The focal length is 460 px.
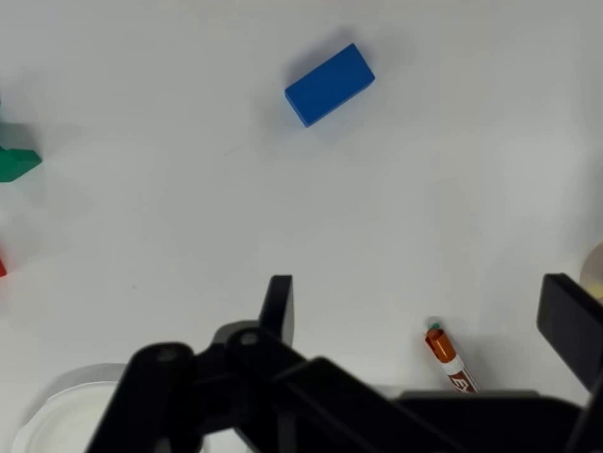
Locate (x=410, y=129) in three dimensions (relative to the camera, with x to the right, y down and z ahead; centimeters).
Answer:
(8.8, -7.8, 36.5)

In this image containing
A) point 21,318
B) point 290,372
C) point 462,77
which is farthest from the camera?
point 21,318

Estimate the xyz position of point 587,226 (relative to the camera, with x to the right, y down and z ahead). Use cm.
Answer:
(24.1, 0.0, 37.3)

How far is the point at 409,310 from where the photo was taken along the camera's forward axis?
0.381m

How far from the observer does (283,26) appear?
35.7 centimetres

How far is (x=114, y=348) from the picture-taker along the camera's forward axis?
0.386m

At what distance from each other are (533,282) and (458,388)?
10.9 centimetres

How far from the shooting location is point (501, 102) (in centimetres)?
36.2

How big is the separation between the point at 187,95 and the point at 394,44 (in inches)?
6.55

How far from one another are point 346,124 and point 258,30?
98 mm

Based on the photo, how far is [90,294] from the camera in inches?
15.01

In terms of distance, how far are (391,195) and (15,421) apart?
1.176 feet

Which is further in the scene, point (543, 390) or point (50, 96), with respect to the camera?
point (543, 390)

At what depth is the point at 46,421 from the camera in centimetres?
38.2

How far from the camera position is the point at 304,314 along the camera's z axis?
382 millimetres

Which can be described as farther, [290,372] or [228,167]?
[228,167]

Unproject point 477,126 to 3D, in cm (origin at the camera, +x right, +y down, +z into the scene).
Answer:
(14.2, -8.1, 36.4)

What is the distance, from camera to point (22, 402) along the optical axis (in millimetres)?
391

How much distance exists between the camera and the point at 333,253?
37.6 centimetres

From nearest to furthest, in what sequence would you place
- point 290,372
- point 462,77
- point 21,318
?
point 290,372 < point 462,77 < point 21,318

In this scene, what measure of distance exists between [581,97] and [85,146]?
39.7cm

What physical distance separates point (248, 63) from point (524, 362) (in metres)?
0.338

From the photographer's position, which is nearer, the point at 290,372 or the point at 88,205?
the point at 290,372
